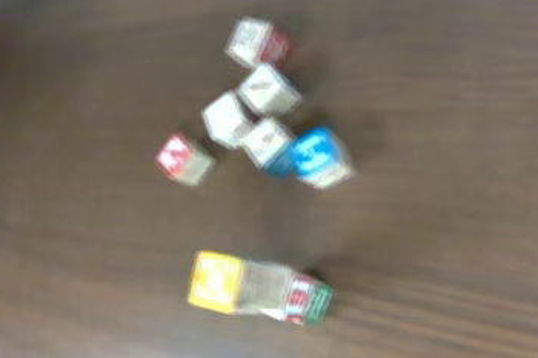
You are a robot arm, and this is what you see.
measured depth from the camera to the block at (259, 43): 16 in
